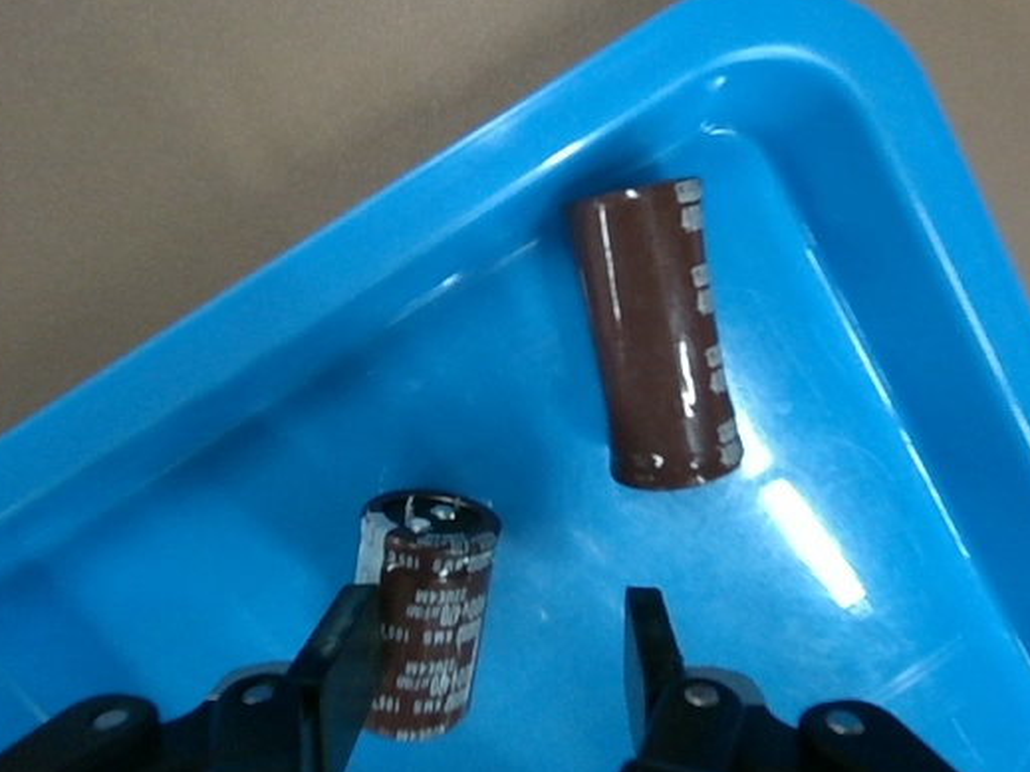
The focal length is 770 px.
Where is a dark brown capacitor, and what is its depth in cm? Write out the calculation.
Position in the image: (636, 235)
Edges: (632, 189), (679, 487)
Size in pixels = √((679 − 632)² + (487 − 189)²) = 302 px
Physical size ≈ 6.0 cm
Distance from the camera = focal length × physical size ÷ size in pixels = 770 × 6.0 ÷ 302 = 15.3 cm
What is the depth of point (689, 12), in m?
0.137
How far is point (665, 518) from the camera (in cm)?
18.8
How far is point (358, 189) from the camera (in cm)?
16.8
